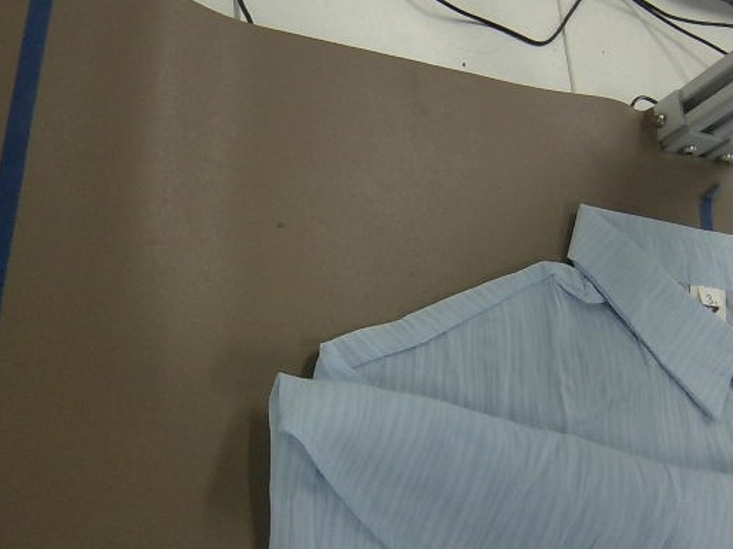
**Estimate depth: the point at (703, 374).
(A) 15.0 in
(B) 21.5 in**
A

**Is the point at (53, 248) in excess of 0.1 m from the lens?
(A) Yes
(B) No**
A

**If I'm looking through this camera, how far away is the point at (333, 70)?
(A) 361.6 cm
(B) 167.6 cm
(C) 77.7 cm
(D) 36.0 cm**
D

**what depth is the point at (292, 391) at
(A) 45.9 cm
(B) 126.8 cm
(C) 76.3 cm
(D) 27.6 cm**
D

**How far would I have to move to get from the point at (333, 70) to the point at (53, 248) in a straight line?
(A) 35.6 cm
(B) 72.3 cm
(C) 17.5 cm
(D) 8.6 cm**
C

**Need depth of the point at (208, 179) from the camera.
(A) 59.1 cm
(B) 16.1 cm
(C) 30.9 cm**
C

